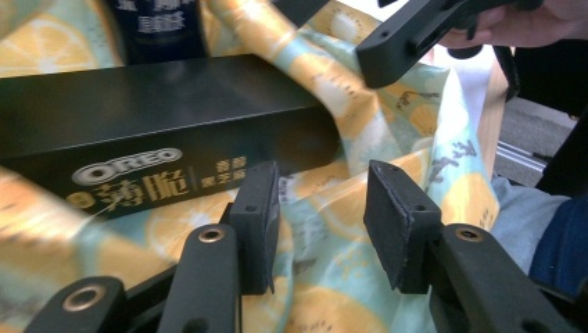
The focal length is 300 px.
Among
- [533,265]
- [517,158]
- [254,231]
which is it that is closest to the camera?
[254,231]

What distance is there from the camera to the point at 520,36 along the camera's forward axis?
206 mm

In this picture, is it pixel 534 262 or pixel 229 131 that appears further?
pixel 534 262

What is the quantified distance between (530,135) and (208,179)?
1.485m

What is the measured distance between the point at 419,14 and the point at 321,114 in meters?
0.057

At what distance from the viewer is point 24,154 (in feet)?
0.335

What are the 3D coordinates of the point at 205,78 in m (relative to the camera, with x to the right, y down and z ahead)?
(-0.038, -0.039, 0.132)

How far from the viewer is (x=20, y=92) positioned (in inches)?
4.73

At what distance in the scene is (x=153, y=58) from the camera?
0.148 metres

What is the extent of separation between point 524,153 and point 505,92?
3.585 ft

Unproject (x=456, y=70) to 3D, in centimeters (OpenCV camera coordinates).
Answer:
(16.1, -9.4, 29.2)

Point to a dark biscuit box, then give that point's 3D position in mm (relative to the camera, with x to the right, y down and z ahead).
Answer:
[139, 139], at (-59, -10, 115)

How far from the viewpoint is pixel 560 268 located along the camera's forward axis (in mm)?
253

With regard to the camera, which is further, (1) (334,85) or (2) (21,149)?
(1) (334,85)

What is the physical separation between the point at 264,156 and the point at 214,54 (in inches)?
2.84

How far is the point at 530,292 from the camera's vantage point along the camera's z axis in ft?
0.168

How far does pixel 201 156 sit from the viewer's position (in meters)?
0.135

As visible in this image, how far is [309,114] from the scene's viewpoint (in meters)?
0.142
